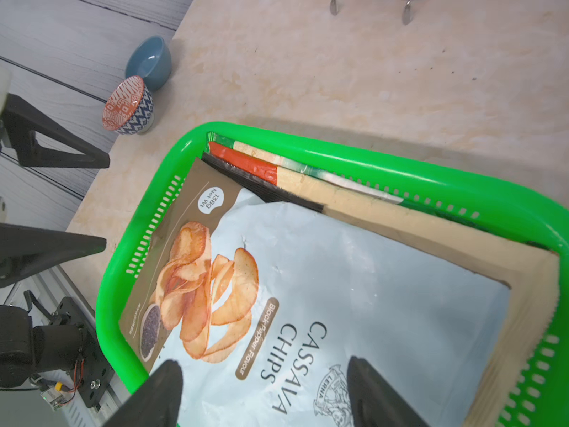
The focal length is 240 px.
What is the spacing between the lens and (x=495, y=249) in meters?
0.149

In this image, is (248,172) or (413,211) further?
(248,172)

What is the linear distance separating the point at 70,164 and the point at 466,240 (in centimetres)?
34.1

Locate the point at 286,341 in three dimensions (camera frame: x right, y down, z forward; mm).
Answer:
(1, 79, 154)

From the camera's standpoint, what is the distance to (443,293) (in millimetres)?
140

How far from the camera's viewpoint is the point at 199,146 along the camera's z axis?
0.291 metres

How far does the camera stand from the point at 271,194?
209 millimetres

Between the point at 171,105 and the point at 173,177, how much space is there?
26.7cm

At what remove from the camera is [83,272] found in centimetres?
42.7

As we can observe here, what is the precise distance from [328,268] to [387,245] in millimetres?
39

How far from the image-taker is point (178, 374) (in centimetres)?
8.2

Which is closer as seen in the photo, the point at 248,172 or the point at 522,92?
the point at 248,172

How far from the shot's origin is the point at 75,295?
0.406 metres

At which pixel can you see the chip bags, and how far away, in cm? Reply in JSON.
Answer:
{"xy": [298, 185], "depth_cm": 20.7}

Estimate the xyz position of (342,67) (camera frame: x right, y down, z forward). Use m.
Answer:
(0.077, -0.184, 0.345)

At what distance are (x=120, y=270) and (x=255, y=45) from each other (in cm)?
40.0

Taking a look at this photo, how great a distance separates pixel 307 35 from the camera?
38.9 cm

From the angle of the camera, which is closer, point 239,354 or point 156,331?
point 239,354
